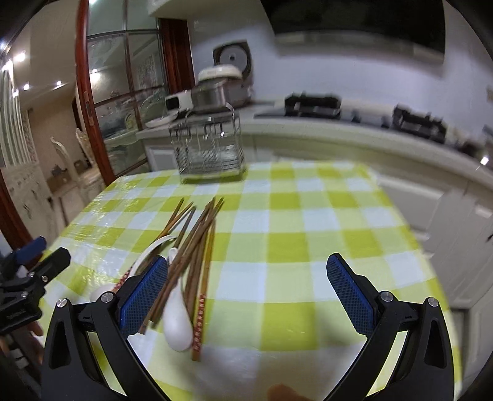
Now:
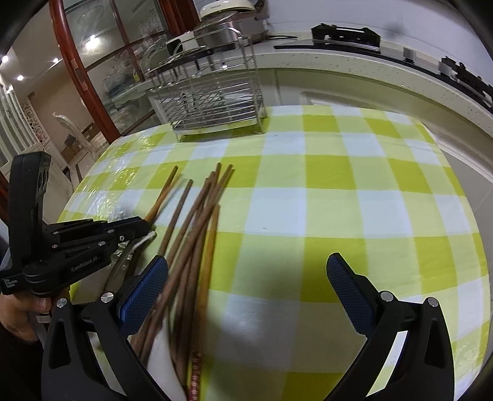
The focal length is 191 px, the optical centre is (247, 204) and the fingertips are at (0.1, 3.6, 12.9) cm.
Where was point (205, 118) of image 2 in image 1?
[205, 168]
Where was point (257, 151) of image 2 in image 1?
[239, 191]
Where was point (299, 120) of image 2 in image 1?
[268, 172]
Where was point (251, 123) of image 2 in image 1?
[235, 174]
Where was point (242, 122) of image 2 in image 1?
[229, 173]
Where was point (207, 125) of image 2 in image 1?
[205, 172]
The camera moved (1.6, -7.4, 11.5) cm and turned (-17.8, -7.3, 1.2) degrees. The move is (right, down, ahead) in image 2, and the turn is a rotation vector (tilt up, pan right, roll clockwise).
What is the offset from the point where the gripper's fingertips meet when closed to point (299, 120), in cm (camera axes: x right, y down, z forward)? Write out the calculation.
In image 1: (268, 172)
Lens distortion: too large to triangulate
Depth by eye ≈ 28.1 cm
Right of the camera ≈ 8.4 cm
Down from the camera ≈ -13.6 cm
Offset = (right, down, depth) − fingertips = (8.4, -13.6, 28.1) − (0.1, 3.6, 12.9) = (8.3, -17.2, 15.2) cm
If I closed now, would that point be between the fingertips? no
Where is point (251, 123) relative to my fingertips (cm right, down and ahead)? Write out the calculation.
In image 1: (235, 174)
Lens distortion: too large to triangulate
Depth by eye ≈ 25.7 cm
Right of the camera ≈ 0.5 cm
Down from the camera ≈ -11.5 cm
Offset = (right, down, depth) − fingertips = (0.5, -11.5, 25.7) − (0.1, 3.6, 12.9) = (0.4, -15.1, 12.8) cm
If I closed now, would that point be between the fingertips? no
